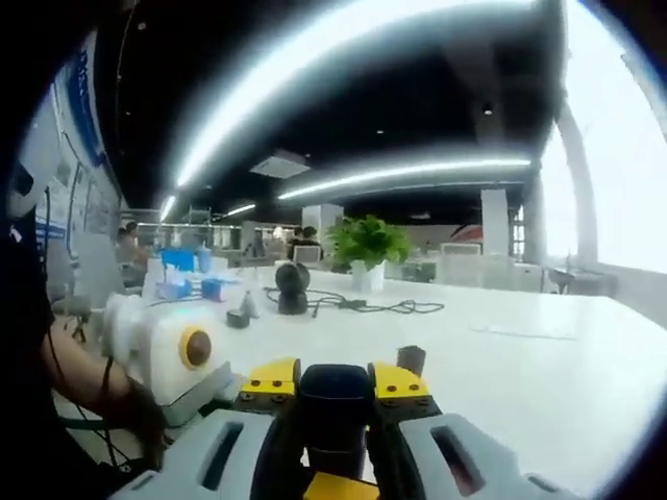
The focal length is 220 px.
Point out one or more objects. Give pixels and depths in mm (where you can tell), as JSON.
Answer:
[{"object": "black cable", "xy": [380, 307]}, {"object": "potted plant", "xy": [365, 248], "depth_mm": 842}]

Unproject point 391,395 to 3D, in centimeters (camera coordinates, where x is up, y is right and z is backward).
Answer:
(-5.4, 1.8, -7.3)

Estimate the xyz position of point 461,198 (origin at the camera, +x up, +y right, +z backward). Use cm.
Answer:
(134.3, 268.8, -444.4)

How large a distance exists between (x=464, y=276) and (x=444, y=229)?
3.763 metres

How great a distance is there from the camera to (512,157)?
2661mm

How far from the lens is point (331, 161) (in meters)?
3.769

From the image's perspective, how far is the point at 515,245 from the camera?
3.806 metres

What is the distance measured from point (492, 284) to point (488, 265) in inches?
4.98

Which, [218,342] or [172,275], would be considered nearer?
[218,342]

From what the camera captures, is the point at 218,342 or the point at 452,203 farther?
the point at 452,203

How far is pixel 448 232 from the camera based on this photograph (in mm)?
4574

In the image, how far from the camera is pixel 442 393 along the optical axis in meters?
0.227

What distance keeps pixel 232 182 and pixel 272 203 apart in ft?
4.137

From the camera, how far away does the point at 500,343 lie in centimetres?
34.9

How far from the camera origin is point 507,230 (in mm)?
3686

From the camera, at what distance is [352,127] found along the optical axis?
2701mm

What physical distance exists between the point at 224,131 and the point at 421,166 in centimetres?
323.6

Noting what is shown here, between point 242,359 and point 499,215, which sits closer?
point 242,359
